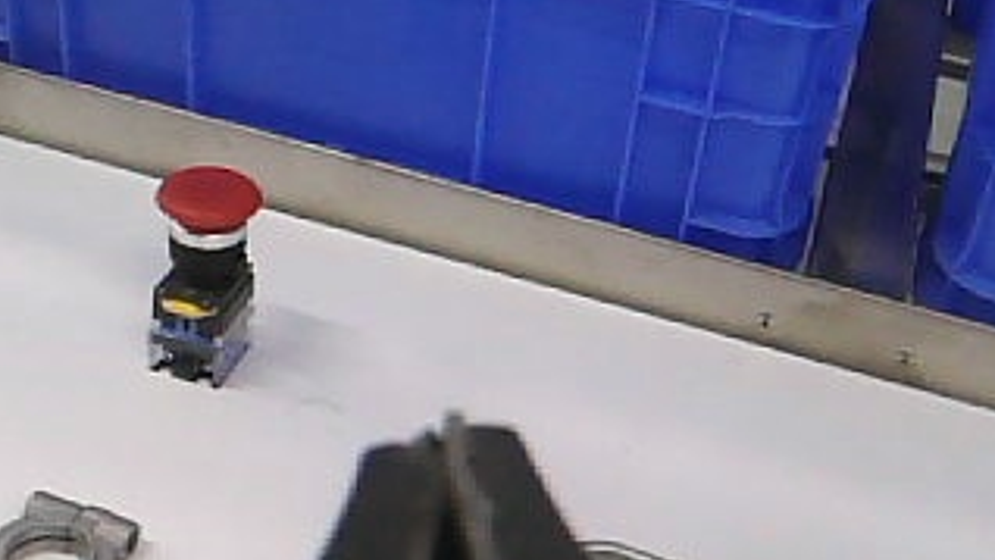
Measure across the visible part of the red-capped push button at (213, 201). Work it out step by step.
True size ≈ 3.7 cm
Edge pixels: (158, 201), (261, 201)
Size in the image = 261 - 158 = 103 px
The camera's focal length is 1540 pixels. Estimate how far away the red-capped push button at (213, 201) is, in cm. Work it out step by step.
Distance from the camera = focal length × true size / size in the image = 1540 × 3.7 / 103 = 55.3 cm
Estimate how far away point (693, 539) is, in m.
0.54
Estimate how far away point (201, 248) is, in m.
0.56
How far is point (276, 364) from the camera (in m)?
0.60
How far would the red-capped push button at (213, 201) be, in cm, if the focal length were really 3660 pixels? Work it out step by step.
Distance from the camera = focal length × true size / size in the image = 3660 × 3.7 / 103 = 131.5 cm
